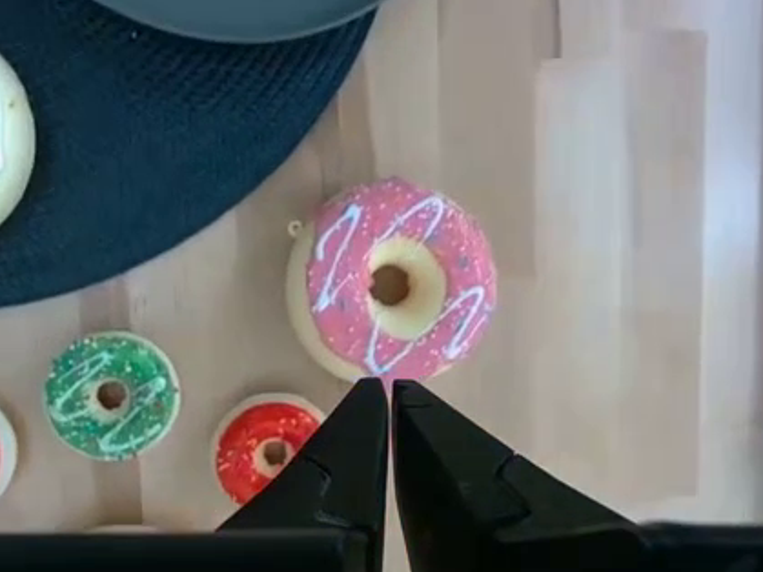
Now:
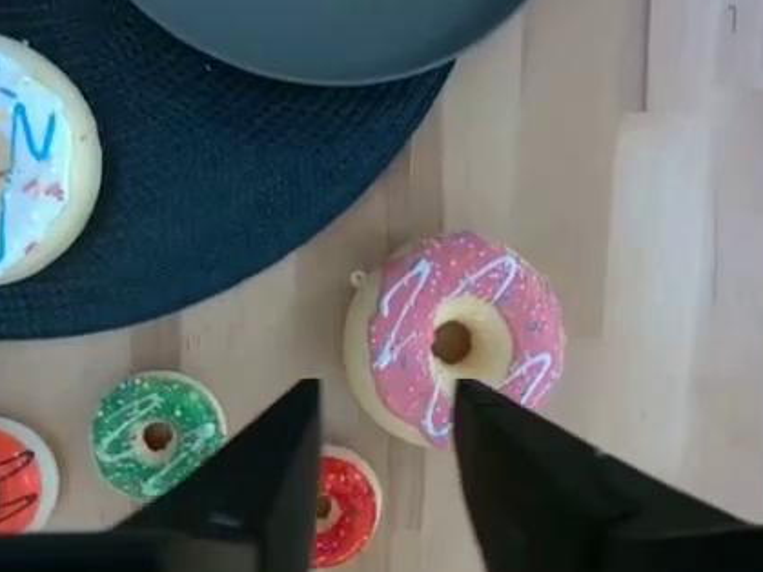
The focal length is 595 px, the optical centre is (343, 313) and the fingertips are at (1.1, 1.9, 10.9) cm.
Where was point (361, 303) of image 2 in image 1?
[299, 252]
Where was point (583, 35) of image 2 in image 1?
out of view
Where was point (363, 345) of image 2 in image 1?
[303, 291]
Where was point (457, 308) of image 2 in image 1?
[391, 250]
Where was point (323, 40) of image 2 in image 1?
[245, 0]
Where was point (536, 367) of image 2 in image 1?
[469, 300]
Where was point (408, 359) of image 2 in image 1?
[346, 300]
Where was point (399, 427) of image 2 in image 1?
[343, 367]
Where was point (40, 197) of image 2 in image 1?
out of view
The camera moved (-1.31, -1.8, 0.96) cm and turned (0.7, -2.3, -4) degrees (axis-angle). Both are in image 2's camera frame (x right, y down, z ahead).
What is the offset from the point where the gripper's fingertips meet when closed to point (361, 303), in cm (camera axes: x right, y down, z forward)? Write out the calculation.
Match in image 1: (299, 252)
Lens distortion: small
Corrected for the turn = (299, 252) rotated by (-0.7, 2.3, 4) degrees = (327, 257)
Parallax in y = 257 - 303 = -46 px
Pixels from centre = 257 - 313 = -56 px
Depth = (focal length × move down - pixels from centre × move ahead) / parallax = (595 × (-1.8) - (-56) × 0.96) / (-46) = (-1071 - (-53.76)) / (-46) = -1017.24 / (-46) = 22.1 cm
Right of the camera = (x - centre x) × depth / focal length = (361 - 343) × 22.1 / 595 = 0.7 cm
Down from the camera = (y - centre y) × depth / focal length = (303 - 313) × 22.1 / 595 = -0.4 cm
From the fingertips = (right, down, depth) - fingertips = (0.7, -0.4, 22.1) - (1.1, 1.9, 10.9) = (-0.4, -2.3, 11.2) cm
Would the fingertips close on that exact spot? no
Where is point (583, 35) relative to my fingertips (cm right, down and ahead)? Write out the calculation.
Match in image 1: out of view, so can't triangulate
Depth by eye ≈ 24.1 cm
Right of the camera ≈ 9.8 cm
Down from the camera ≈ -11.4 cm
From the fingertips = (right, down, depth) - fingertips = (9.8, -11.4, 24.1) - (1.1, 1.9, 10.9) = (8.7, -13.3, 13.2) cm
Would the fingertips close on that exact spot? no
